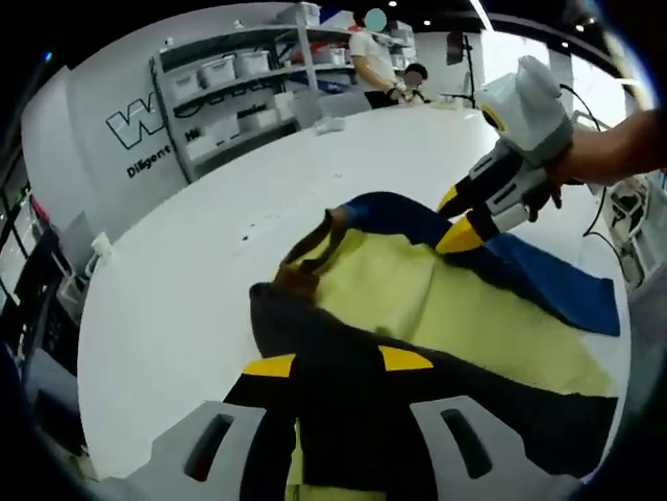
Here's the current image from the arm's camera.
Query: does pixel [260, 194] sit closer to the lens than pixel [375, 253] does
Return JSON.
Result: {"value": false}
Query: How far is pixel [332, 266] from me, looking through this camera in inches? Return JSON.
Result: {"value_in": 9.4}
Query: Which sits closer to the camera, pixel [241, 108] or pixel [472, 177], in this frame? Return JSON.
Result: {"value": "pixel [472, 177]"}
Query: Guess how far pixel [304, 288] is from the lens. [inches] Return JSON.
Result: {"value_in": 7.7}
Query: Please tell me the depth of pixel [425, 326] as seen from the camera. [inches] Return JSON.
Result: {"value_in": 6.6}
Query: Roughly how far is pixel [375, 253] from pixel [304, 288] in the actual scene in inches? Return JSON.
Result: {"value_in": 3.6}
